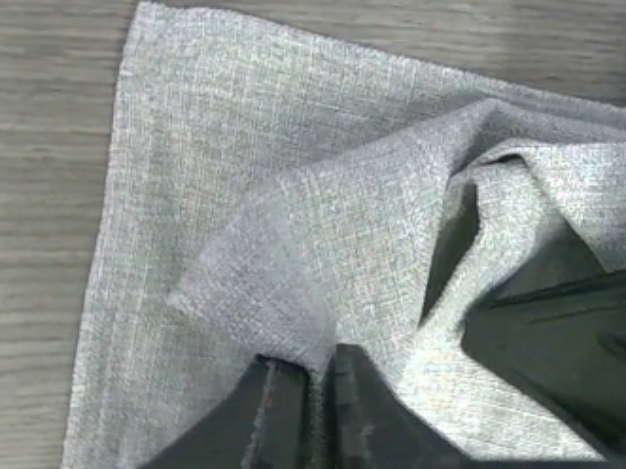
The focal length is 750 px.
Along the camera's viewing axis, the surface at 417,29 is 18 centimetres out.
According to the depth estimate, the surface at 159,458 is 9 centimetres from the camera.
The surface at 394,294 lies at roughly 16 centimetres from the camera.
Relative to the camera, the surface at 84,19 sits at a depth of 17 centimetres.
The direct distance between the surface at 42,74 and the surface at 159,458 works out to 11 centimetres.
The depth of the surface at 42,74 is 17 centimetres.
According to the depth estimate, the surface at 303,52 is 18 centimetres from the camera.
